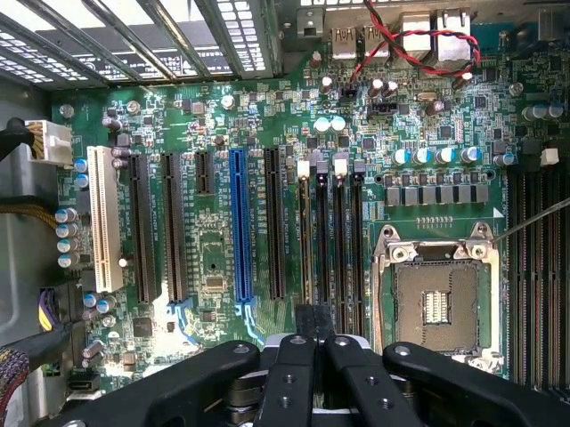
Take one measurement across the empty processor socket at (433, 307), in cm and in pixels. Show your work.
Actual span ≈ 4.9 cm
Edge pixels: (396, 307), (476, 307)
Apparent span = 476 - 396 = 80 px
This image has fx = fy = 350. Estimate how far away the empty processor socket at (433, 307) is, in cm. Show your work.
Distance from the camera = focal length · actual span / apparent span = 350 · 4.9 / 80 = 21.4 cm
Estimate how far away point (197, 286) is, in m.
0.221
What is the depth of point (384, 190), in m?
0.212
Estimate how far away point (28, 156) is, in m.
0.195
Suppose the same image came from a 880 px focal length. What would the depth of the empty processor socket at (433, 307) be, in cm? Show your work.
Distance from the camera = focal length · actual span / apparent span = 880 · 4.9 / 80 = 53.9 cm
